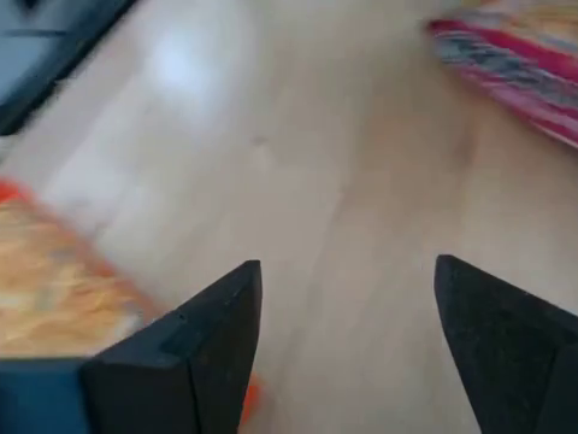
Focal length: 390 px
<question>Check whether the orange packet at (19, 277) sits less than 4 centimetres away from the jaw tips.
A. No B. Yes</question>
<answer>A. No</answer>
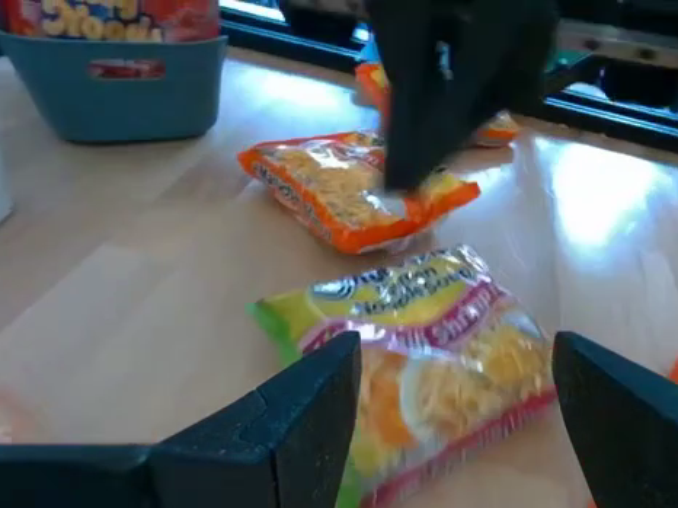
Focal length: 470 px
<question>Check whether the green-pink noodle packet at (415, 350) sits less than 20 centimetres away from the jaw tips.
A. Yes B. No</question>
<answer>A. Yes</answer>
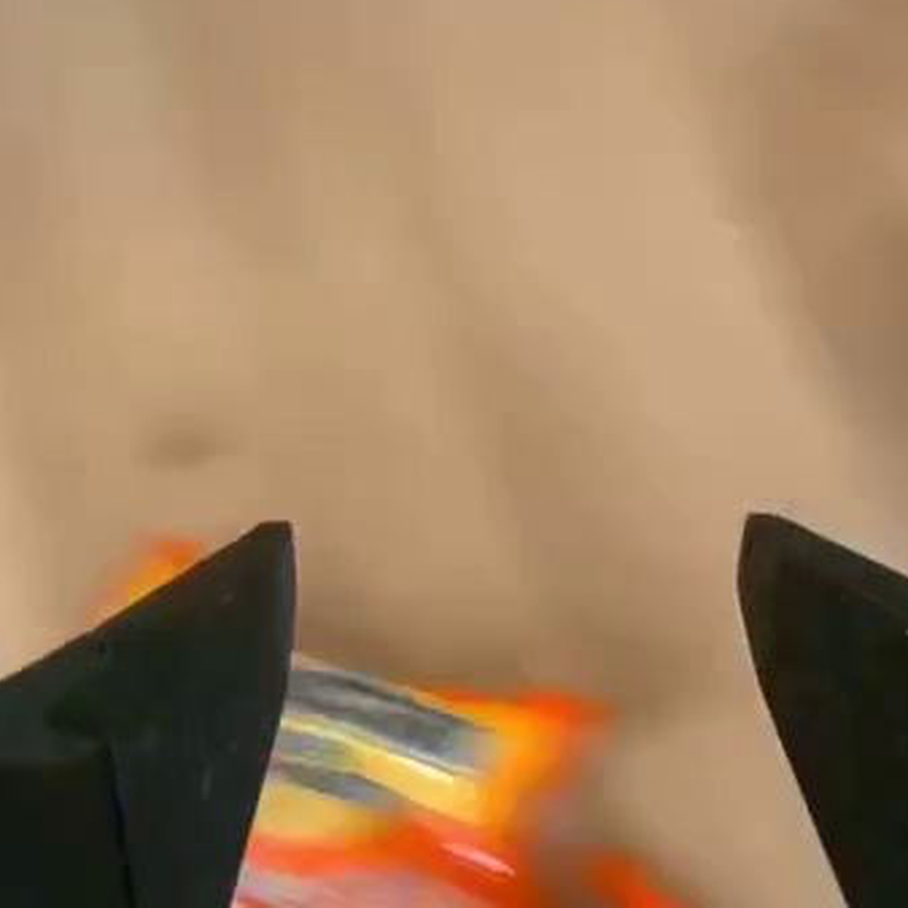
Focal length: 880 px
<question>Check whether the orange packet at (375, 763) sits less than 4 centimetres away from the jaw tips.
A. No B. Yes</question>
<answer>A. No</answer>
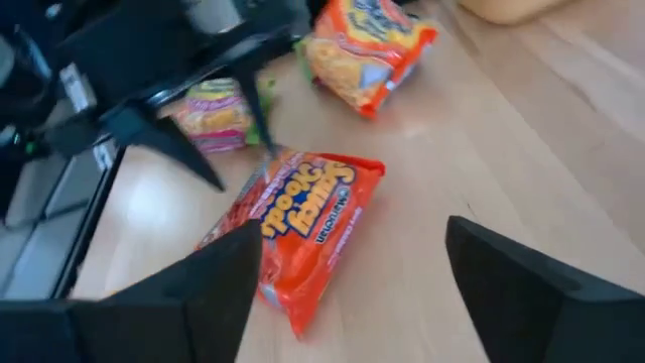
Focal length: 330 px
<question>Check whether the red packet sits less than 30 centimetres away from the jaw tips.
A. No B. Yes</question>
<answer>B. Yes</answer>
